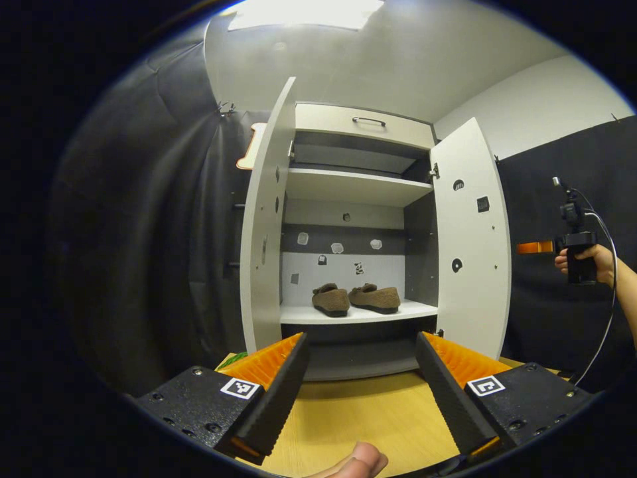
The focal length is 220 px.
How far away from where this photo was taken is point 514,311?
30.52 inches

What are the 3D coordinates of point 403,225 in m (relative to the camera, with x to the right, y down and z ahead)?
(0.357, -0.067, 0.840)

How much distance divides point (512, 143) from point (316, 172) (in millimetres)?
1603

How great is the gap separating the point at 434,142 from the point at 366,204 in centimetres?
39.4

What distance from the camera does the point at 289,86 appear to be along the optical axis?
0.322 m

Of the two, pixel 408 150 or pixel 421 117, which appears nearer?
pixel 408 150

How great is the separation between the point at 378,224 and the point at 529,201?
3.295ft

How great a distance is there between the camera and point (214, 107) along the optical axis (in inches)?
29.83

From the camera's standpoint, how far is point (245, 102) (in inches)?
69.29

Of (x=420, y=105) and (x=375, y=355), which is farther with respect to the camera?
(x=420, y=105)

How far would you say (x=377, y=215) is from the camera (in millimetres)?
838

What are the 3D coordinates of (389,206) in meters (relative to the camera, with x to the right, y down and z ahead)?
(0.296, -0.159, 0.845)

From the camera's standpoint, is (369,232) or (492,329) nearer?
(492,329)

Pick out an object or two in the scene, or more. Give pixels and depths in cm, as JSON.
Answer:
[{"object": "white cabinet shelf", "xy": [361, 313], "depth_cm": 56.1}]

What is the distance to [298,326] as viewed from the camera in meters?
0.717

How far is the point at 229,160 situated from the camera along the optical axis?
0.879 metres

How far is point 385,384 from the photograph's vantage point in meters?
0.519

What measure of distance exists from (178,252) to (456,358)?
838 millimetres
